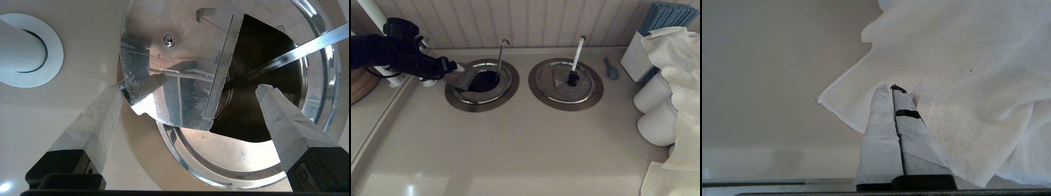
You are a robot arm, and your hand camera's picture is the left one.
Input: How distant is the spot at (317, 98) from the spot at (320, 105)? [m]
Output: Best guess: 0.01 meters.
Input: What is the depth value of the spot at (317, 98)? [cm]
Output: It's 21 centimeters away.
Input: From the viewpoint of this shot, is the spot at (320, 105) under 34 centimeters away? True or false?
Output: true
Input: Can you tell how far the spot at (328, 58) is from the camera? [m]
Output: 0.21 meters, roughly.
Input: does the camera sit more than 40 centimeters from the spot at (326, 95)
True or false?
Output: false
